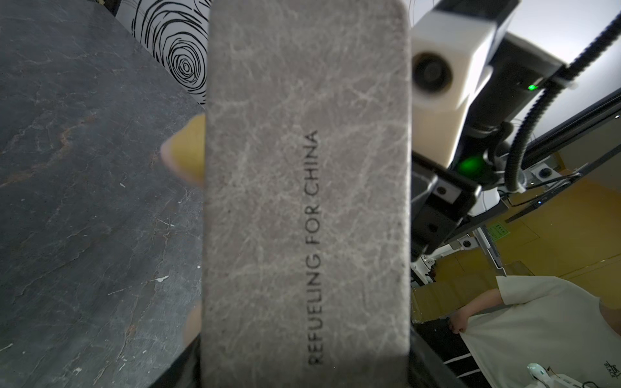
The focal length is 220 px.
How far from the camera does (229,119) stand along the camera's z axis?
0.07 metres

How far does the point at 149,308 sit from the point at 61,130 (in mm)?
272

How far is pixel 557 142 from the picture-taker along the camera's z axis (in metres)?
0.55

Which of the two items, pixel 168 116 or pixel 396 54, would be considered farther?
pixel 168 116

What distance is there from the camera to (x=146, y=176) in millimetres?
370

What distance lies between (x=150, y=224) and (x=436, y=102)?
0.39 metres

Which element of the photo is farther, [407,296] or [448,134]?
[448,134]

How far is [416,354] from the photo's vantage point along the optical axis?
74mm

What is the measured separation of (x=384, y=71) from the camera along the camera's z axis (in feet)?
0.22

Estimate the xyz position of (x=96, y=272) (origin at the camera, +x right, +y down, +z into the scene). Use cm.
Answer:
(-25.1, 8.4, 25.7)

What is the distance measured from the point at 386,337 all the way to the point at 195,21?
0.76 meters

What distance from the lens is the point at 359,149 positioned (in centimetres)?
6.7

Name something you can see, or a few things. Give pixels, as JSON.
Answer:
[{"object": "cloth", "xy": [188, 151]}]

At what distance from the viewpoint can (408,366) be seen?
0.242ft

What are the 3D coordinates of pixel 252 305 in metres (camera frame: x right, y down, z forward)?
(-0.017, 0.032, 0.067)

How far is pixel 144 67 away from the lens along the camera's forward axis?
0.52 metres

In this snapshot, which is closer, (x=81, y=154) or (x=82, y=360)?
(x=82, y=360)

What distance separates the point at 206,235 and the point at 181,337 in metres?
0.30
